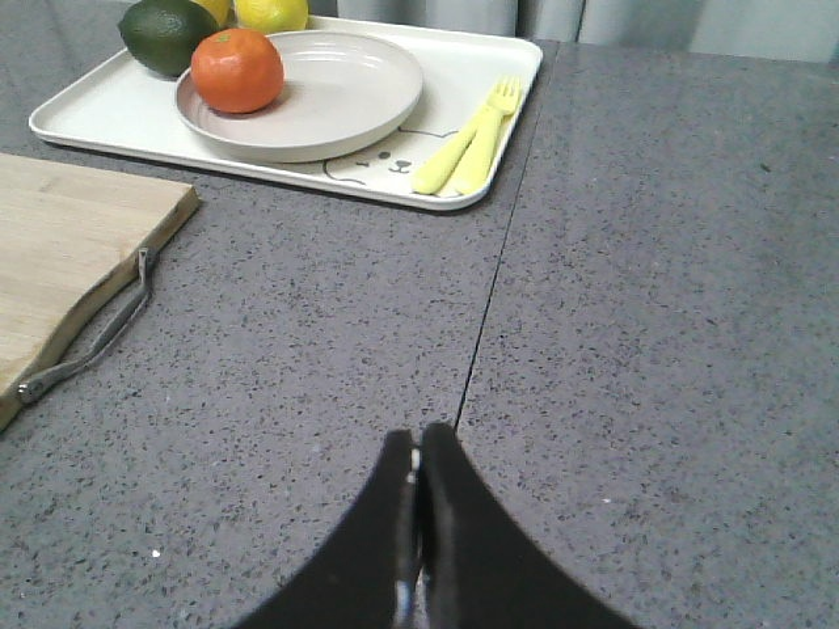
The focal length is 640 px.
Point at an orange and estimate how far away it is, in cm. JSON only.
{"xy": [237, 64], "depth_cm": 50.0}
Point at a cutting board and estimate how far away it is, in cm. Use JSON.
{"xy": [76, 223], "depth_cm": 42.1}
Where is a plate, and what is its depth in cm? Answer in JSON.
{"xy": [354, 85], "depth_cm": 58.0}
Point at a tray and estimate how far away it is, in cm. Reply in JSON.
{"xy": [118, 110], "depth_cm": 55.2}
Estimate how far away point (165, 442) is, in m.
0.32
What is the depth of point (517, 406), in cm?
33.2
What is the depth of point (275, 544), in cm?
28.4
